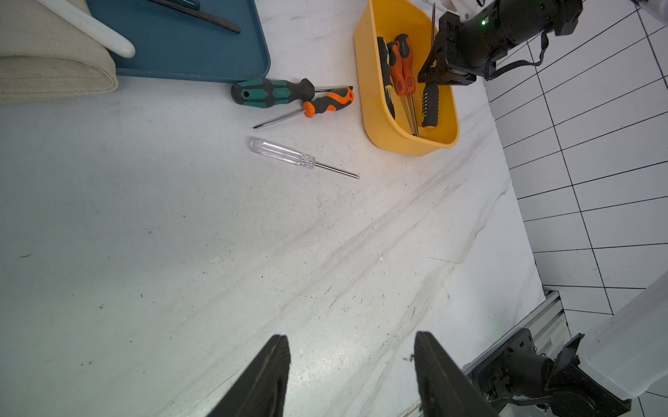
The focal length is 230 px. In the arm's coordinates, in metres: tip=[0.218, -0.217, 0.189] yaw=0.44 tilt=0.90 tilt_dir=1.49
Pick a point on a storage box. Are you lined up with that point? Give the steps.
Storage box: pixel (397, 144)
Where the gripper would land, going straight down: (253, 305)
Gap right in the picture ≈ 0.172 m
Gap up in the picture ≈ 0.202 m
Picture right, in the arm's axes = (cos(yaw), sin(yaw)) = (cos(0.44), sin(0.44)) = (0.905, 0.426)
Picture up, in the arm's axes = (-sin(yaw), cos(yaw)) = (-0.426, 0.905)
Move = gap right × picture right + gap up × picture up = 0.172 × (0.905, 0.426) + 0.202 × (-0.426, 0.905) = (0.070, 0.256) m
Target = tip + move = (0.218, -0.217) + (0.070, 0.256) = (0.288, 0.039) m
Length of the move = √(0.070² + 0.256²) = 0.265 m
Lined up (within 0.02 m)? 0.265 ≥ 0.02, so no
